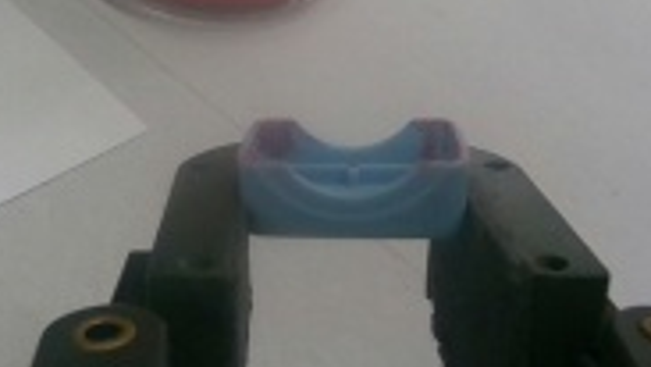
The surface at (421, 283) is at a depth of 17.1 centimetres.
Looking through the camera, the surface at (642, 269) is about 18.5 centimetres away.
The distance separating the surface at (642, 269) and the surface at (421, 283) is roughly 5.4 centimetres.
Measured from the camera, the surface at (649, 222) is 19.7 centimetres away.
Comparing the surface at (432, 51) and the surface at (1, 201), the smaller distance from the camera belongs to the surface at (1, 201).
In the real scene, the surface at (37, 226) and the surface at (432, 51) are separated by 12.6 centimetres, point to point.
The z-distance from the camera to the surface at (19, 73) is 19.4 centimetres.
The range from the camera to the surface at (37, 226) is 16.2 centimetres.
